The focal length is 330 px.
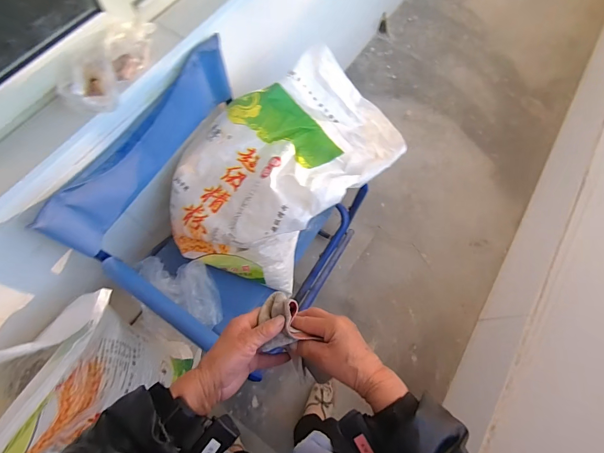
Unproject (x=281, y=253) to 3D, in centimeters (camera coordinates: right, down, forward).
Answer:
(-5.3, 6.8, 87.1)

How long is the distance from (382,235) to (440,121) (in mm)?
687

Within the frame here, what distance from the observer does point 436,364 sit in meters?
1.25

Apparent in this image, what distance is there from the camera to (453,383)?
3.972 feet

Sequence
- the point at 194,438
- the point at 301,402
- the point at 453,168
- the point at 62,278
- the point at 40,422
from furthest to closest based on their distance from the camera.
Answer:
1. the point at 453,168
2. the point at 301,402
3. the point at 62,278
4. the point at 40,422
5. the point at 194,438

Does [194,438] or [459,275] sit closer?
[194,438]

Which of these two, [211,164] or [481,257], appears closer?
[211,164]

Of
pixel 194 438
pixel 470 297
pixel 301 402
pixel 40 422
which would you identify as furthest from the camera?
pixel 470 297

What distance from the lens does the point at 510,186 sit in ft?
4.83

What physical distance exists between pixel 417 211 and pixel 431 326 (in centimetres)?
47.6

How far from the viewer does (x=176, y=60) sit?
2.137ft

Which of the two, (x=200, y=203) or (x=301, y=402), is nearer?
(x=200, y=203)

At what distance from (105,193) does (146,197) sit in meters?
0.13

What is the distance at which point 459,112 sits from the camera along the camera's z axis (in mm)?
1659

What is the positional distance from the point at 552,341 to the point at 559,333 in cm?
2.8

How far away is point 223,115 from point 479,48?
1772 millimetres

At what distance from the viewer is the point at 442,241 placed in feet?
4.58

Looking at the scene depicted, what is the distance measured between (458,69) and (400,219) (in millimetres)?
934

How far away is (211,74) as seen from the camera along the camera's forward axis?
2.411ft

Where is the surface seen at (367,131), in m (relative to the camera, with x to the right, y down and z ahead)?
(0.159, -0.232, 0.780)

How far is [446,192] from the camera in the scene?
1468mm

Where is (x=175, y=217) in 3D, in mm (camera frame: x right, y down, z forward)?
(-304, -23, 795)

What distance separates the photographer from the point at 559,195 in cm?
127.3
